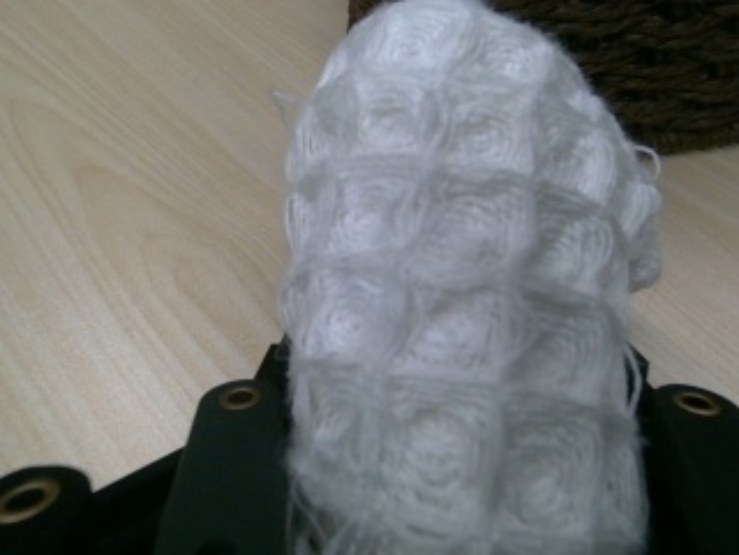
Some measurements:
I'm trying to figure out if the bunched white cloth at (463, 287) or point (234, 331) is closer to the camera. Which? Reply in plain English.
Closer: the bunched white cloth at (463, 287)

What's the straight distance from the bunched white cloth at (463, 287) over to point (185, 135)? Round it. Reply in plain English.
About 14 cm.

Measure the straight-line distance from point (169, 119) to point (245, 276). Round it. Reply in plain English.
7 cm

How far back from the lens is point (617, 209)? Round it. Reply in plain English.
The depth is 7 cm.

